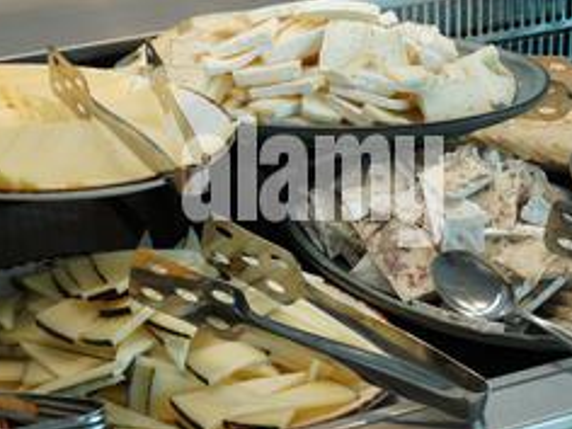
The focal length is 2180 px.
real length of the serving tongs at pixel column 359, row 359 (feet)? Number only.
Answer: 0.8
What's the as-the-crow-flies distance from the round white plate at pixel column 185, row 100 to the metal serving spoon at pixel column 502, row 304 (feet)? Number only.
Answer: 0.9
